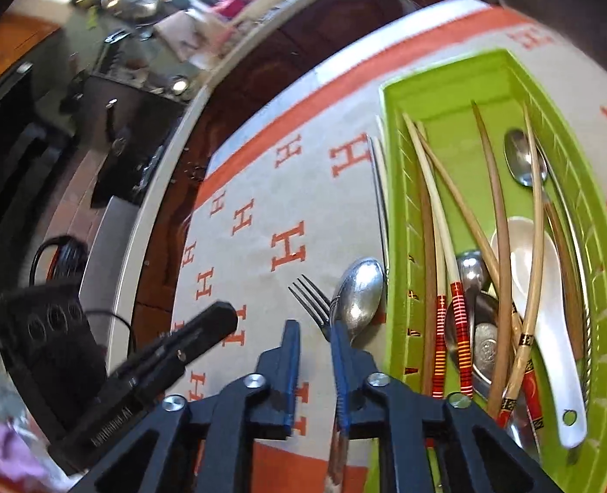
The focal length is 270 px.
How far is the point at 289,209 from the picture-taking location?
0.286 meters

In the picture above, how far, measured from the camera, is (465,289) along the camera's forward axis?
0.404 feet

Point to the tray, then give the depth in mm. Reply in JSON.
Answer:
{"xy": [397, 271], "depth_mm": 126}

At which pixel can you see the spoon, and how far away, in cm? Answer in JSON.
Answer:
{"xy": [360, 297], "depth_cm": 17.2}

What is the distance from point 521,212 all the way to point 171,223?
0.672 metres

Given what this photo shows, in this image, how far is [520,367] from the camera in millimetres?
80

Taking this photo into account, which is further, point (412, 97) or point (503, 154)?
point (412, 97)

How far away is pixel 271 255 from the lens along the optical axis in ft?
0.916

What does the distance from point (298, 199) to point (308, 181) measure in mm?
23

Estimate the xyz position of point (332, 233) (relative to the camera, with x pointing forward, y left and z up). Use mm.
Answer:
(229, -25, 12)

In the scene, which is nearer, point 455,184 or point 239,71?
point 455,184

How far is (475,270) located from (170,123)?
1.097 meters

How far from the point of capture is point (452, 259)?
0.430 ft

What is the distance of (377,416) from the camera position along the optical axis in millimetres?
65

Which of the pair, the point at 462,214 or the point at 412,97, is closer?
the point at 462,214

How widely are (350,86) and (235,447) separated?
1.216ft

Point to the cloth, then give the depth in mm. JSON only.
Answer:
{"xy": [250, 184], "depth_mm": 380}

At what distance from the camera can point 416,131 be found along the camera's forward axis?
18.4 centimetres

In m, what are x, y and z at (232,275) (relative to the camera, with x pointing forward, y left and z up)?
(0.320, 0.088, -0.035)

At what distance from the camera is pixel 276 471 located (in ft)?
0.555
